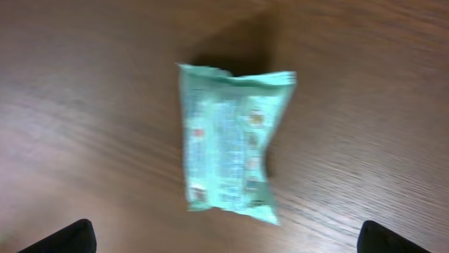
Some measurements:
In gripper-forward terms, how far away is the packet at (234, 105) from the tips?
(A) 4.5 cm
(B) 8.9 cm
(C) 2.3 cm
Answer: B
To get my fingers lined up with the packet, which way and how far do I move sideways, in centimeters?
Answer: 0.6 cm right
